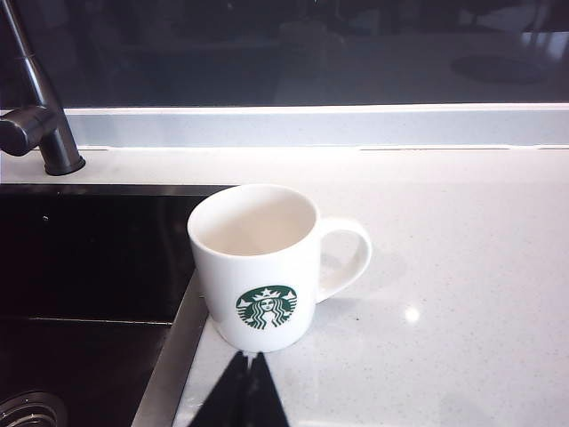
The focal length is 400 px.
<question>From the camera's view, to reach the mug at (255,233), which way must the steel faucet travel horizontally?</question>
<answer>right</answer>
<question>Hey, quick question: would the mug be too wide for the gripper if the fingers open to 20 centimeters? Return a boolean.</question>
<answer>false</answer>
